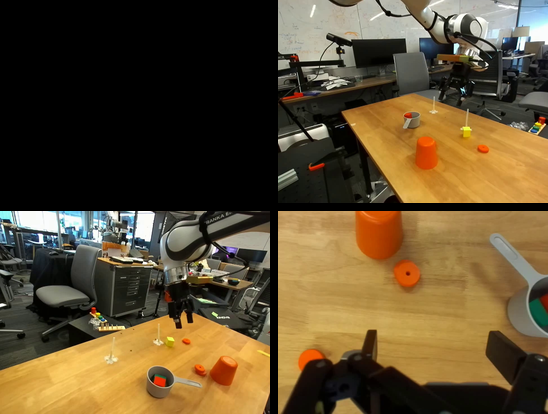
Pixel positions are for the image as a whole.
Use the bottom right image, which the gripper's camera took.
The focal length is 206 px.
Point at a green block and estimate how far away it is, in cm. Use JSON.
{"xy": [539, 312], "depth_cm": 30.0}
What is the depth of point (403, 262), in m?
0.312
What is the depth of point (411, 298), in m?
0.323
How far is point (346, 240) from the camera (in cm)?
33.2
